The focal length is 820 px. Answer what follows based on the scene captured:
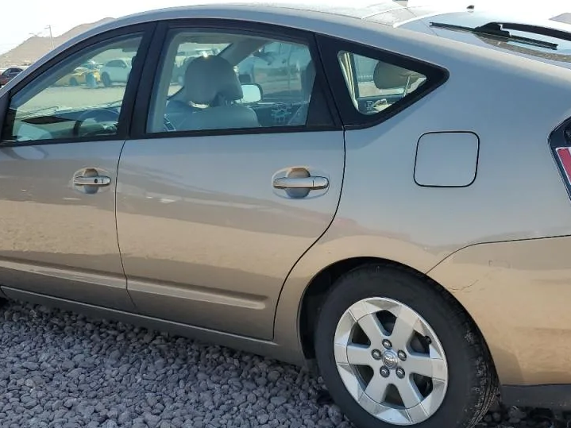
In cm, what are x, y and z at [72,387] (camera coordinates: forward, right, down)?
(397, -102, 83)

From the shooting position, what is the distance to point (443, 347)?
2908 mm

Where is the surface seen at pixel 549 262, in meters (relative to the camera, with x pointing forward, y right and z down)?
(2.63, 0.86, 0.16)

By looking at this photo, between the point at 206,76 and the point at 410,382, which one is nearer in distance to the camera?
the point at 410,382

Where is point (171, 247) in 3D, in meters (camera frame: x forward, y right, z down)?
(3.62, -0.50, 0.15)

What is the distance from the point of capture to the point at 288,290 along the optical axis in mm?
3283

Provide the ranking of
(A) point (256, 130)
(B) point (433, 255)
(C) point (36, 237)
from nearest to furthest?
(B) point (433, 255), (A) point (256, 130), (C) point (36, 237)

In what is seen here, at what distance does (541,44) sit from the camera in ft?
10.5

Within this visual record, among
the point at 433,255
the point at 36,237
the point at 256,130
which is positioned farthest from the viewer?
the point at 36,237

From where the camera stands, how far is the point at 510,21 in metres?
3.58

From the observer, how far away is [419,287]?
9.55 feet

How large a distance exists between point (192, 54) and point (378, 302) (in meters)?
1.48

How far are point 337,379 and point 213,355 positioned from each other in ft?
3.80

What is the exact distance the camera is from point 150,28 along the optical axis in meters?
3.88

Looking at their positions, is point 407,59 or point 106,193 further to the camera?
point 106,193

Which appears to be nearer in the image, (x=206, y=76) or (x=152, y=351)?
(x=206, y=76)

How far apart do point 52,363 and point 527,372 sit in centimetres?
252

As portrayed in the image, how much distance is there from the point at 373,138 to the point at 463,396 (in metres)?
0.99

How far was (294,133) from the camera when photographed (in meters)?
3.25

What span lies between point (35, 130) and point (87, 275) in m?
0.83

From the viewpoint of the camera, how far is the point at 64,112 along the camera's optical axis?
4200 millimetres

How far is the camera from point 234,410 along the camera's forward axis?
3.66 m

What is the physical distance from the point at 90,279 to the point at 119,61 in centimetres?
107
